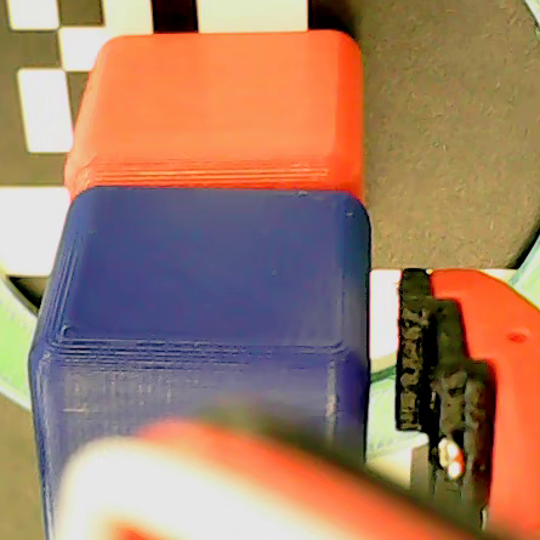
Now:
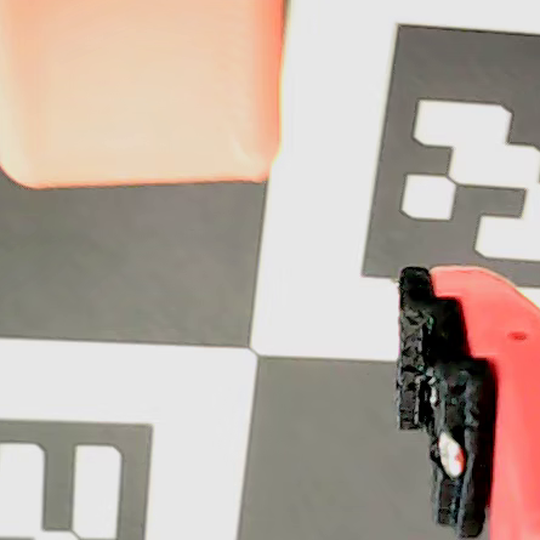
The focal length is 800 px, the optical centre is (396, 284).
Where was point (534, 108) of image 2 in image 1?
out of view
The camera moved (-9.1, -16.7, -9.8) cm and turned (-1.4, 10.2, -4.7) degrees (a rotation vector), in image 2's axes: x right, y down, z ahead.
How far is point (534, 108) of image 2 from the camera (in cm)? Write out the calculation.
Match in image 1: out of view, so can't triangulate
Estimated depth ≈ 8.7 cm
